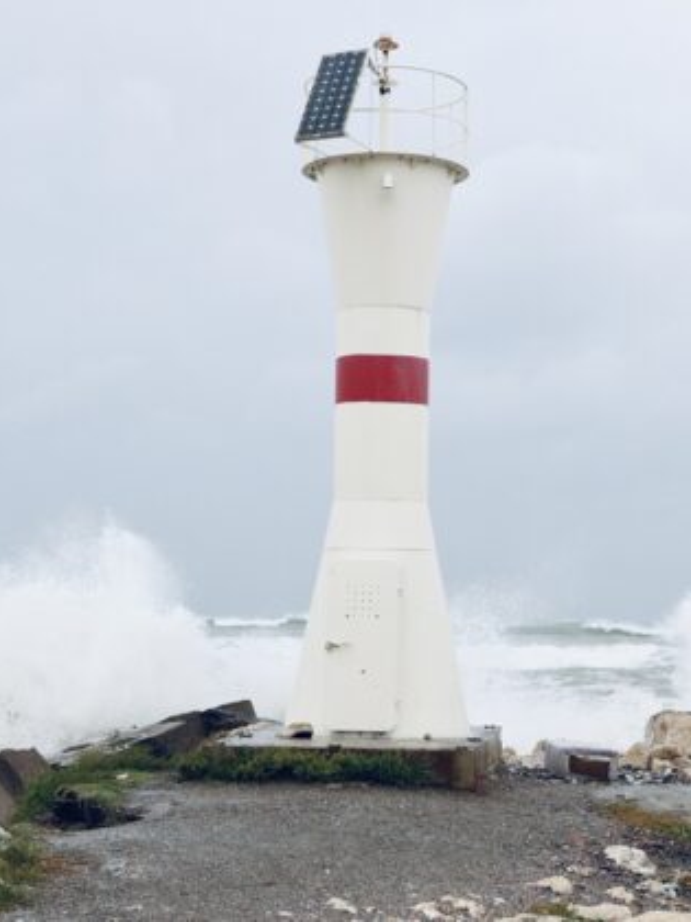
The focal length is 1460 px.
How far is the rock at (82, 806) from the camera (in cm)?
956.2
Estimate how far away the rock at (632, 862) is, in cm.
827.3
